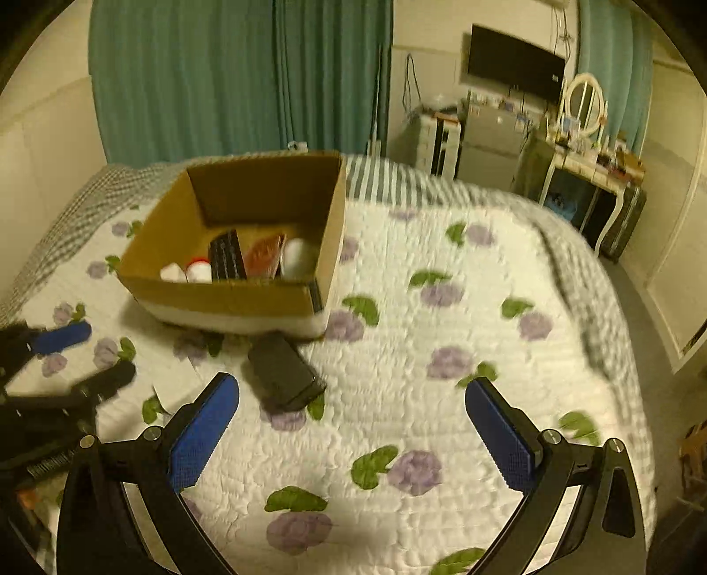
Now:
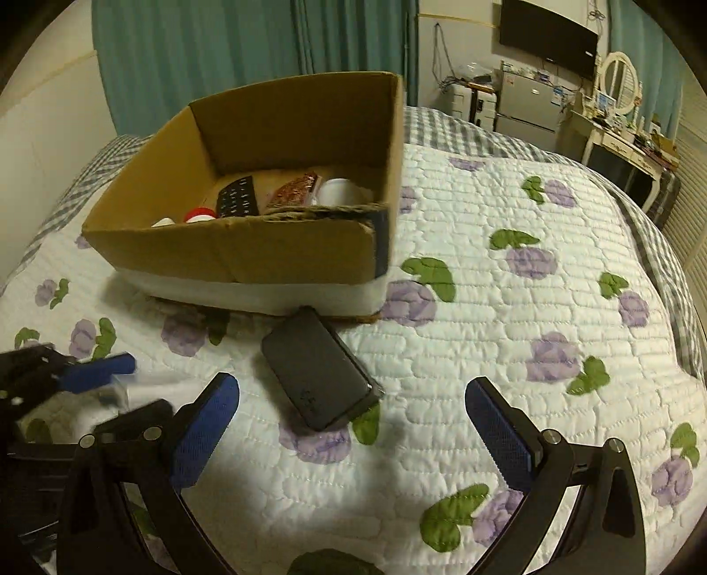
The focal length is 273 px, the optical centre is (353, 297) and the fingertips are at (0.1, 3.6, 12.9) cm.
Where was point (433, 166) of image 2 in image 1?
[374, 219]
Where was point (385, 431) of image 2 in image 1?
[328, 411]
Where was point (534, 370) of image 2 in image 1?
[433, 371]
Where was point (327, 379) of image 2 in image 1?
[289, 375]
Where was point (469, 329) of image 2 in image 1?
[387, 344]
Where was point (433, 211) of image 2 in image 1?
[370, 258]
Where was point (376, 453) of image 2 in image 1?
[322, 425]
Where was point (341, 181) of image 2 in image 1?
[300, 240]
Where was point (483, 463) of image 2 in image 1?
[392, 431]
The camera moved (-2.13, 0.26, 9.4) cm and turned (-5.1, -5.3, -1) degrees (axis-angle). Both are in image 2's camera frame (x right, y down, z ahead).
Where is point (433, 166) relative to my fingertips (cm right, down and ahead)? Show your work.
Same point in image 1: (374, 219)
Lens distortion: too large to triangulate
Depth by eye ≈ 26.5 cm
Right of the camera ≈ 8.8 cm
Down from the camera ≈ -14.3 cm
Offset = (right, down, depth) - fingertips = (8.8, -14.3, 26.5) - (0.1, 3.6, 12.9) = (8.7, -17.9, 13.6) cm
If I closed now, would that point be between the fingertips? no
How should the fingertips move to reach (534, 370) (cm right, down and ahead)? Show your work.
Same point in image 1: (433, 371)
Lens distortion: too large to triangulate
Depth by eye ≈ 14.0 cm
Right of the camera ≈ 11.5 cm
Down from the camera ≈ 4.6 cm
Offset = (right, down, depth) - fingertips = (11.5, 4.6, 14.0) - (0.1, 3.6, 12.9) = (11.4, 1.0, 1.1) cm
If I closed now, would that point be between the fingertips? no
